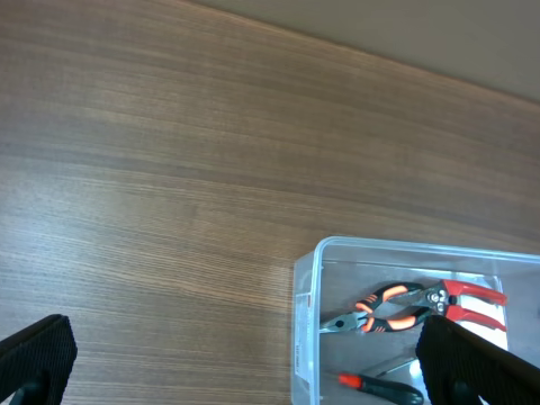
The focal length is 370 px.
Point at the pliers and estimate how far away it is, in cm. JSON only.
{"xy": [434, 298], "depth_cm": 43.6}
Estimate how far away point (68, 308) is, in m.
0.373
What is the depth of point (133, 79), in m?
0.453
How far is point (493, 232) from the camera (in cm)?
49.9
